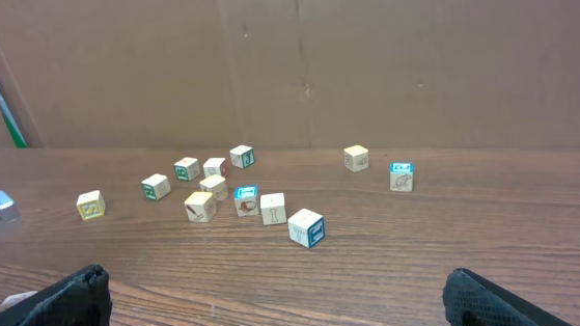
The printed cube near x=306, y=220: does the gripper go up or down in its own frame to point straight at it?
Down
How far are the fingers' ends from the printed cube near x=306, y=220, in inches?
Approx. 11.8 inches
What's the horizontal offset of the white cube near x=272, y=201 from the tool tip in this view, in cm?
Left by 1.8 centimeters
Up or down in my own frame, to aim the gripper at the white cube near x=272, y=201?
Down
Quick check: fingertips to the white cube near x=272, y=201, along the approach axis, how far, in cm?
Approx. 30.4 centimeters
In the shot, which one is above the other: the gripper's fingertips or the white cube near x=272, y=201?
The white cube near x=272, y=201
